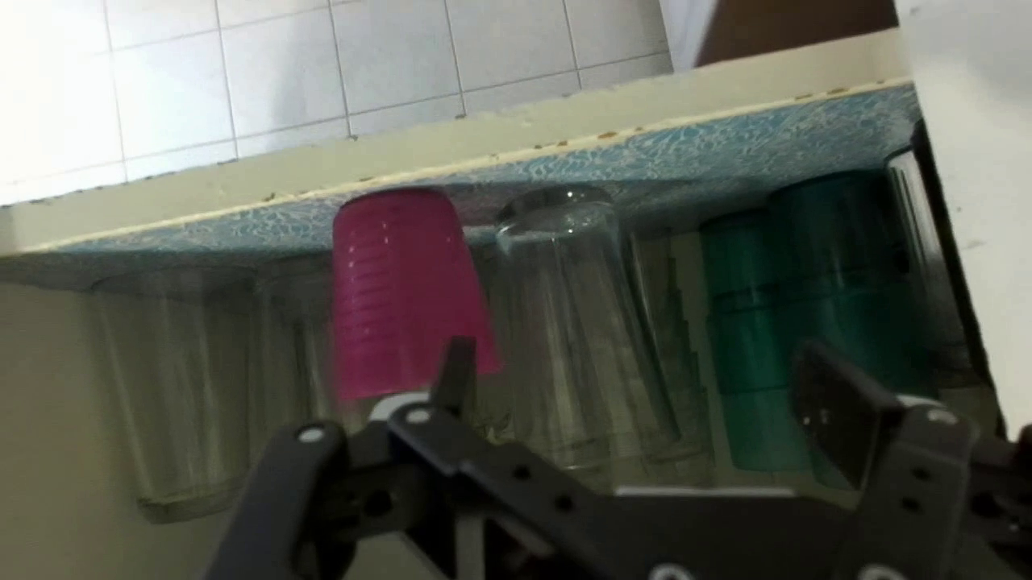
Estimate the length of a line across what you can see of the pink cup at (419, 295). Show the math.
Actual size: about 6.5 cm
Edge pixels: (333, 315), (479, 282)
Apparent size = sqrt((479 - 333)^2 + (315 - 282)^2) = 150 px
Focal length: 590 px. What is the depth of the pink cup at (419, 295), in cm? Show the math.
Depth = focal length * actual size / apparent size = 590 * 6.5 / 150 = 25.6 cm
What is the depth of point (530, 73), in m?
0.54
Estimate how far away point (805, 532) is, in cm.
8.7
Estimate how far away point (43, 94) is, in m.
0.56
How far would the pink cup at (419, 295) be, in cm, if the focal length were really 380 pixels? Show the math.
Depth = focal length * actual size / apparent size = 380 * 6.5 / 150 = 16.5 cm
